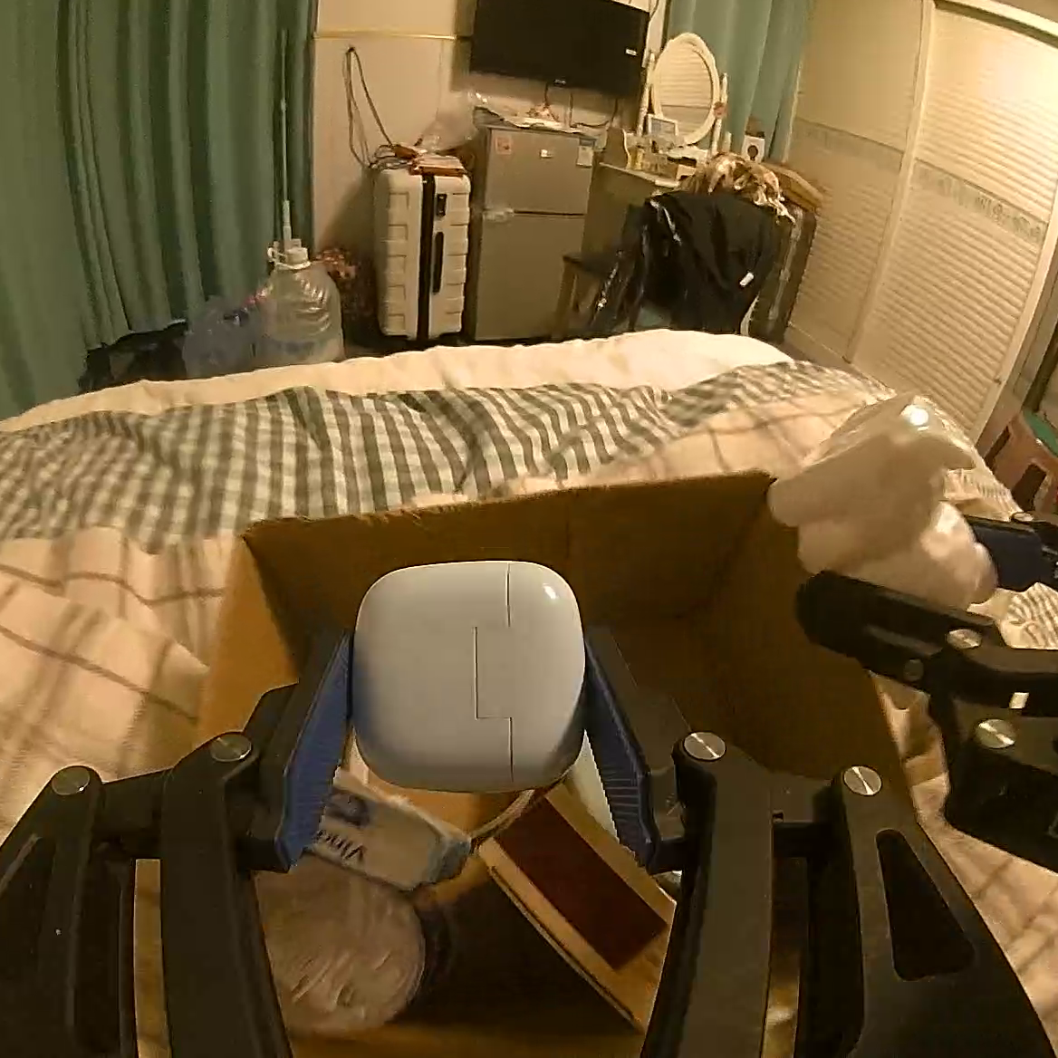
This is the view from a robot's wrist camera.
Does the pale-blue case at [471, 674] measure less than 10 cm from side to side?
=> Yes.
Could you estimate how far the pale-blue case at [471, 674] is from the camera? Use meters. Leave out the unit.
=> 0.103
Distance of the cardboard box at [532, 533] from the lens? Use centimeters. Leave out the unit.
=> 21.2
